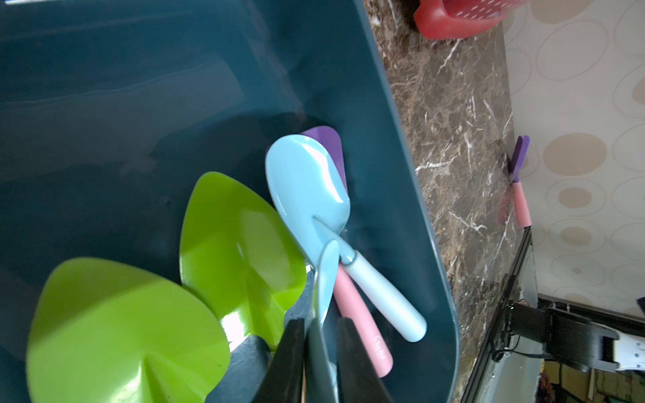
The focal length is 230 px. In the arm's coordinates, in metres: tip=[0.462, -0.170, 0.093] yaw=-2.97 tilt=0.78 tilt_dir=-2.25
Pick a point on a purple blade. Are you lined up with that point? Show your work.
Purple blade: at (327, 139)
Going straight down, the gripper lands at: (261, 286)
Gap right in the picture ≈ 0.046 m
Gap up in the picture ≈ 0.094 m
Picture right, in the arm's axes = (cos(yaw), sin(yaw)) = (cos(-2.97), sin(-2.97)) = (-0.985, -0.171)
Picture up, in the arm's axes = (-sin(yaw), cos(yaw)) = (0.171, -0.985)
Move = gap right × picture right + gap up × picture up = 0.046 × (-0.985, -0.171) + 0.094 × (0.171, -0.985) = (-0.029, -0.100) m
New position = tip + move = (0.462, -0.170) + (-0.029, -0.100) = (0.433, -0.270) m
Length of the move = √((-0.029)² + (-0.100)²) = 0.104 m
Lined up (within 0.02 m)? 0.104 ≥ 0.02, so no
